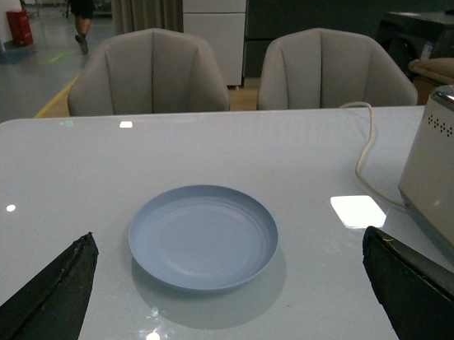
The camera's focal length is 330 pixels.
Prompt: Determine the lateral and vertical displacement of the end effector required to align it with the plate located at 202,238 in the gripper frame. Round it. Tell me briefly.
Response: It's 1 cm to the right and 25 cm down.

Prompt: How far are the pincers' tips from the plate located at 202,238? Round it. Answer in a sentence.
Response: Measured at the fingertips, my distance to the plate located at 202,238 is 36 cm.

